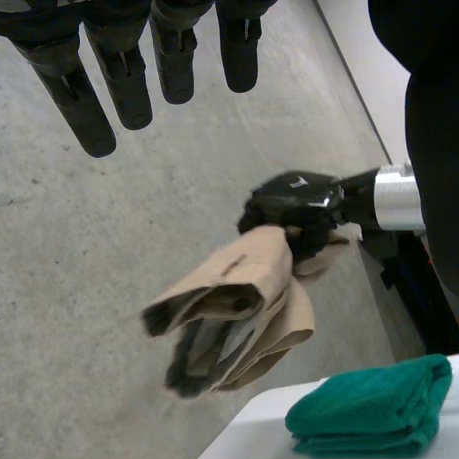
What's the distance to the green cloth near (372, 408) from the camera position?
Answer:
52.0 centimeters
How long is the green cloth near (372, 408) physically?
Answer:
22.9 centimeters
